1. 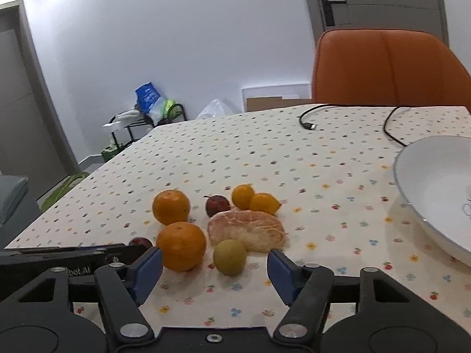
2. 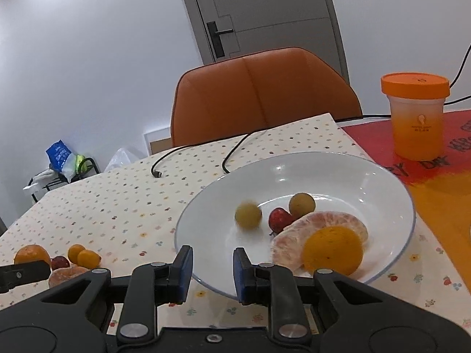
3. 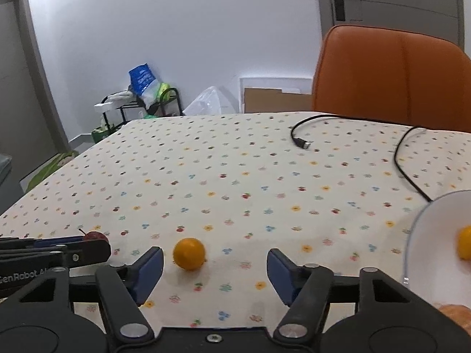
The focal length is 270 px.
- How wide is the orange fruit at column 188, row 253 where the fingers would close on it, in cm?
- Maybe 2.5 centimeters.
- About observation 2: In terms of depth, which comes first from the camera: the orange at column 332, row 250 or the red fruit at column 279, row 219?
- The orange sits closer.
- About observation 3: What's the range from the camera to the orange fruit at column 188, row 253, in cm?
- Its depth is about 19.2 centimeters.
